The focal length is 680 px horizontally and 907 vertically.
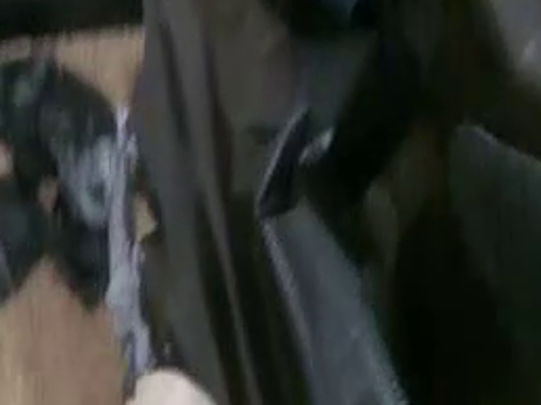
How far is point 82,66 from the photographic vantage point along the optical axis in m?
0.513

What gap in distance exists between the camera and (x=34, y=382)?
1.374ft

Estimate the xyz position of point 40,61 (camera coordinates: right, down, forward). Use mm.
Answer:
(-176, -81, 501)

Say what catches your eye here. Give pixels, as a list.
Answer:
- bag [296, 143]

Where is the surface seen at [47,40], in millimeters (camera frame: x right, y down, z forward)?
(-174, -95, 510)

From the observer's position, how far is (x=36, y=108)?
0.484 m

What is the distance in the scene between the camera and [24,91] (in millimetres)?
486

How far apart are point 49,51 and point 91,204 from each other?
0.105m

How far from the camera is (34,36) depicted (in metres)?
0.502

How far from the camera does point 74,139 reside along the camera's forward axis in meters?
0.485

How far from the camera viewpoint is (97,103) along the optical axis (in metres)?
0.500

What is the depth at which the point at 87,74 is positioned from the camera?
51.1 cm
